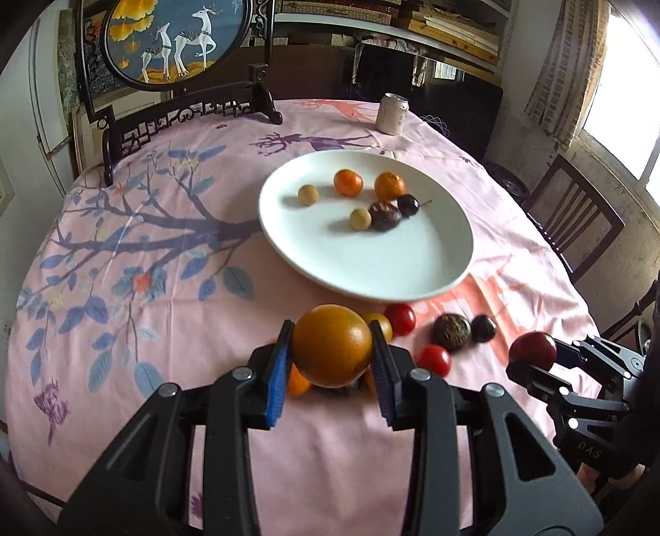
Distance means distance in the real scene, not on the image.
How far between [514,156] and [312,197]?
1.594m

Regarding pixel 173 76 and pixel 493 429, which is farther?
pixel 173 76

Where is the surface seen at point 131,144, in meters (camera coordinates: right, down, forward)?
(-0.398, -0.234, 0.352)

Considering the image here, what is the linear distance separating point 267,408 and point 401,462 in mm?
156

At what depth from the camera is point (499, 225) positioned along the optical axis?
33.6cm

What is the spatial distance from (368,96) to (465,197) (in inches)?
37.03

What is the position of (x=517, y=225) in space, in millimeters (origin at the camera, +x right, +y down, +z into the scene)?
(321, -62, 343)

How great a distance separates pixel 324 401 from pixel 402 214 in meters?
0.241

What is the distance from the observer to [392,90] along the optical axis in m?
1.004

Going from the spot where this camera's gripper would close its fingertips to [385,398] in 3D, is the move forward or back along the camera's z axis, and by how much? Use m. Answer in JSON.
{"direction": "back", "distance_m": 0.055}

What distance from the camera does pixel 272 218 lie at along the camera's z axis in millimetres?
256

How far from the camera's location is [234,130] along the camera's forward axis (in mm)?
441

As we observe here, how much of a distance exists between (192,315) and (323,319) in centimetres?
15.6

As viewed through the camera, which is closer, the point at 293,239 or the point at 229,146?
the point at 293,239

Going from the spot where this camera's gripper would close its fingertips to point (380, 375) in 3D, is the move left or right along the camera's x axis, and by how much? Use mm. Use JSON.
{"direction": "right", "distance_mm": 19}

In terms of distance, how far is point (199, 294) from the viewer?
21.5 centimetres

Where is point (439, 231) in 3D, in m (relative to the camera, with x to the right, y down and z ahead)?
(0.140, -0.039, 0.303)

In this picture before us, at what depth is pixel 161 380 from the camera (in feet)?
0.519

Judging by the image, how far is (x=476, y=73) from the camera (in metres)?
0.966

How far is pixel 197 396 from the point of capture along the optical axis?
2.62 inches

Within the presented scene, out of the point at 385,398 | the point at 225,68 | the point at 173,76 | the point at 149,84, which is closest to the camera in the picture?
the point at 385,398

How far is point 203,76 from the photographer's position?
0.360 metres

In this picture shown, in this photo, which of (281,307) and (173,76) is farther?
(173,76)

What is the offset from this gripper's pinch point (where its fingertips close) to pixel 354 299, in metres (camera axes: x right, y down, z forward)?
(0.023, 0.001, 0.105)

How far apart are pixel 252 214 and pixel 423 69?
1.230 meters

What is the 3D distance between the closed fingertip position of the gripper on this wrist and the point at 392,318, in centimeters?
9.2

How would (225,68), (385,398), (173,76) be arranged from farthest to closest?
1. (225,68)
2. (173,76)
3. (385,398)
